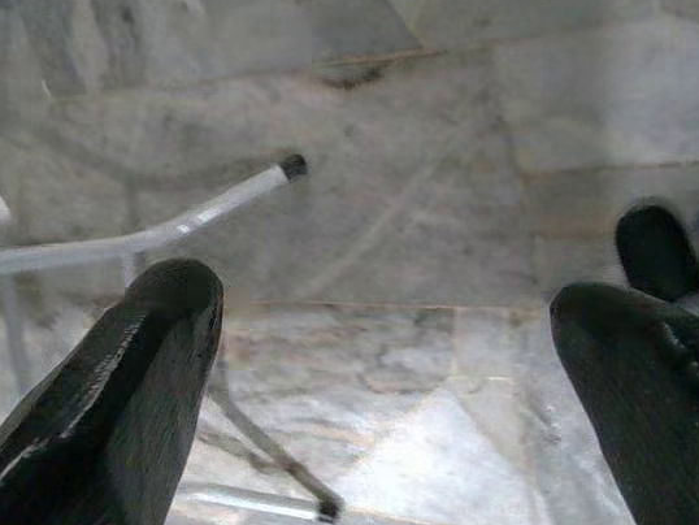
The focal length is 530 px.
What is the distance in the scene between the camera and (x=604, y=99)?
21.80 inches

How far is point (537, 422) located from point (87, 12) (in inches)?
32.45

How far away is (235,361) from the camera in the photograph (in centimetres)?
73.6

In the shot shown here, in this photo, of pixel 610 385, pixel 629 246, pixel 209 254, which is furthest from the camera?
pixel 209 254

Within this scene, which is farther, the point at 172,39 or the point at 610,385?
the point at 172,39

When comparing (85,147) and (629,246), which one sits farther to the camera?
(85,147)

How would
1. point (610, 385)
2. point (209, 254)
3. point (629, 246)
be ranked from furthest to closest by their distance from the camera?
point (209, 254), point (629, 246), point (610, 385)

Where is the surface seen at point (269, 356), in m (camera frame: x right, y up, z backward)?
(-0.110, -0.128, -0.716)

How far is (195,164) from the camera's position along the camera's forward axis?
2.331 ft

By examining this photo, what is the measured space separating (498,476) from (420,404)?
0.419ft

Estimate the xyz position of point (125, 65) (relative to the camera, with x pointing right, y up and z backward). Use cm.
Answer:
(-31.7, 27.9, -74.3)

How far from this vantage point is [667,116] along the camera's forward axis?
0.538m

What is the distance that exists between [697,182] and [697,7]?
0.174m

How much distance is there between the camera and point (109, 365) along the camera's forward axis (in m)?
0.064

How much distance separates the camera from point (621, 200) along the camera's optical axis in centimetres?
56.2

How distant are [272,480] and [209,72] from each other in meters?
0.567

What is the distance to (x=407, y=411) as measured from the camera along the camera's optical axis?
0.663m

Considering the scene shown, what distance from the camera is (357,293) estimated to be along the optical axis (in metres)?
0.661

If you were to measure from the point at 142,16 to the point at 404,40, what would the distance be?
375 mm

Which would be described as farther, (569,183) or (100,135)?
(100,135)

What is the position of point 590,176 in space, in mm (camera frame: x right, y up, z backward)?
(263, 95, -568)

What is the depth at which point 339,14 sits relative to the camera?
0.626m

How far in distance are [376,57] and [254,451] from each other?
55.4 centimetres
